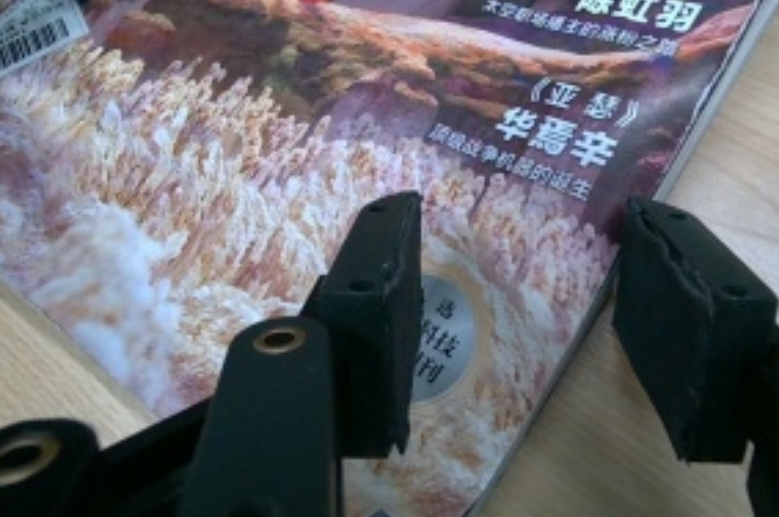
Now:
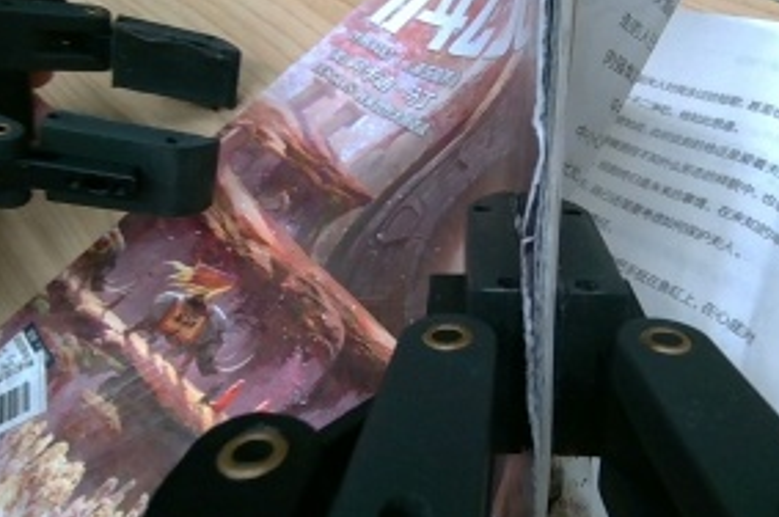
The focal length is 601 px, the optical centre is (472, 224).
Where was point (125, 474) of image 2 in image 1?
[189, 55]
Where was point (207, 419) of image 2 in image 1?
[266, 1]
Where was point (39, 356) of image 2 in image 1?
out of view
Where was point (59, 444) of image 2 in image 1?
[111, 52]
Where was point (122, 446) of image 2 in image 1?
[181, 38]
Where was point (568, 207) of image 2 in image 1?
out of view
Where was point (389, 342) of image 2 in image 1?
out of view
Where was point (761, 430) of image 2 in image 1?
on the gripper
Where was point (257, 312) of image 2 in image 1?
out of view
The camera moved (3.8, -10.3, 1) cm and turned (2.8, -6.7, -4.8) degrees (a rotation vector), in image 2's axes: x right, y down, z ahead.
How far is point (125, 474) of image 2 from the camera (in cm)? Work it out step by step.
Match in image 1: (189, 55)
Lens distortion: small
With the camera's turn undone = (189, 55) rotated by (-2.8, 6.7, 4.8) degrees = (286, 74)
Disparity in y = 74 - 474 = -400 px
Pixels from centre = 74 - 224 = -150 px
Depth = (focal length × move down - pixels from centre × move ahead) / disparity = (601 × (-10.3) - (-150) × 1) / (-400) = (-6190.3 - (-150)) / (-400) = -6040.3 / (-400) = 15.1 cm
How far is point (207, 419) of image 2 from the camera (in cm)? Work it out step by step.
Match in image 1: (266, 1)
Lens distortion: small
With the camera's turn undone = (266, 1) rotated by (-2.8, 6.7, 4.8) degrees = (362, 27)
Disparity in y = 27 - 419 = -392 px
Pixels from centre = 27 - 224 = -197 px
Depth = (focal length × move down - pixels from centre × move ahead) / disparity = (601 × (-10.3) - (-197) × 1) / (-392) = (-6190.3 - (-197)) / (-392) = -5993.3 / (-392) = 15.3 cm
